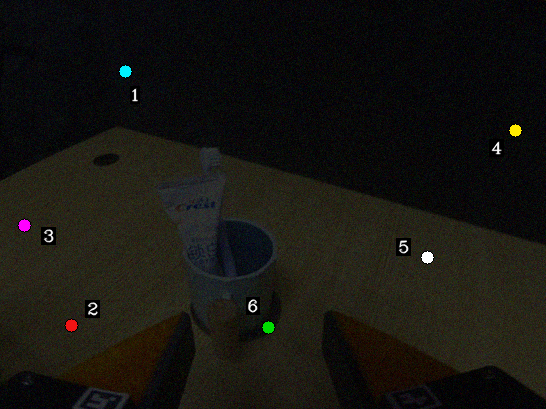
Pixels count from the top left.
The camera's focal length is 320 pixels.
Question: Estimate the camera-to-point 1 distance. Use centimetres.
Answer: 49.5

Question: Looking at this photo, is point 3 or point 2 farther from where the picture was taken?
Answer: point 3

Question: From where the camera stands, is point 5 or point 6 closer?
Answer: point 6

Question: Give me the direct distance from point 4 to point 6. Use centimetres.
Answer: 39.1

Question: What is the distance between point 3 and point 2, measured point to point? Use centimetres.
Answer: 27.3

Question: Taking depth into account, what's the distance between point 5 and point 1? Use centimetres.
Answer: 62.6

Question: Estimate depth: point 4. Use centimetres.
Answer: 29.1

